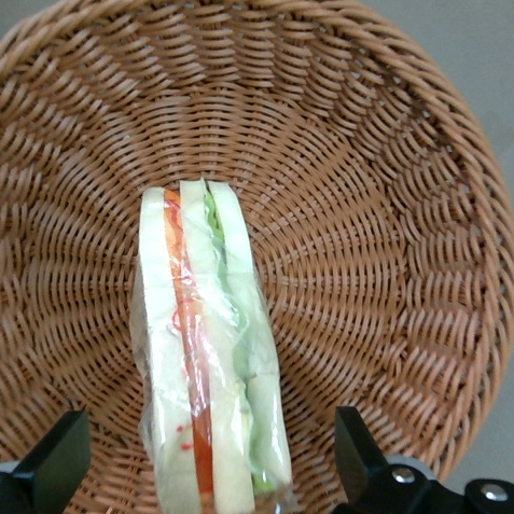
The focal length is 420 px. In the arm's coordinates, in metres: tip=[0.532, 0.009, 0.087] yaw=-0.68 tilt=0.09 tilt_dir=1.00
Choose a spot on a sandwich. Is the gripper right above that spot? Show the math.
Sandwich: at (205, 352)
Going straight down, the gripper lands at: (209, 395)
Offset right in the picture ~ -0.001 m
Offset up in the picture ~ 0.019 m
Picture right, in the arm's axes = (cos(yaw), sin(yaw)) = (cos(-0.68), sin(-0.68)) = (0.778, -0.629)
Picture up, in the arm's axes = (-sin(yaw), cos(yaw)) = (0.629, 0.778)
Move = offset right * picture right + offset up * picture up = -0.001 * (0.778, -0.629) + 0.019 * (0.629, 0.778) = (0.011, 0.015) m
Target = tip + move = (0.532, 0.009) + (0.011, 0.015) = (0.543, 0.024) m
Length of the move = sqrt(0.011**2 + 0.015**2) = 0.019 m
Lined up (within 0.02 m)? 0.019 < 0.02, so yes
